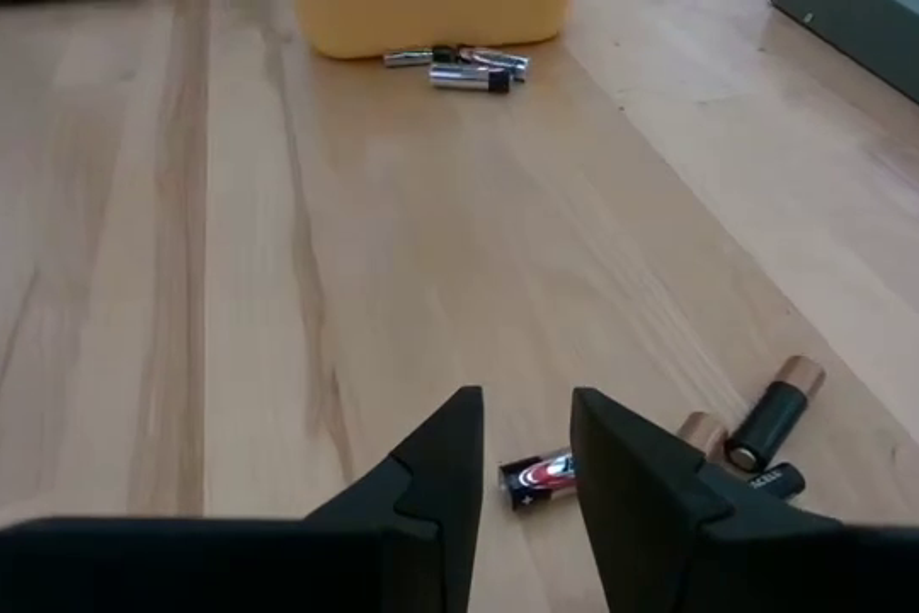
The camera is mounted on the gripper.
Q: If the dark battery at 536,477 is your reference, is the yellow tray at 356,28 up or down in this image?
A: up
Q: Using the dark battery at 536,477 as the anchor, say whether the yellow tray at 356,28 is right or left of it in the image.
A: left
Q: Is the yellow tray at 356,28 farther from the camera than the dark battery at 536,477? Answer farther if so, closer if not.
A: farther
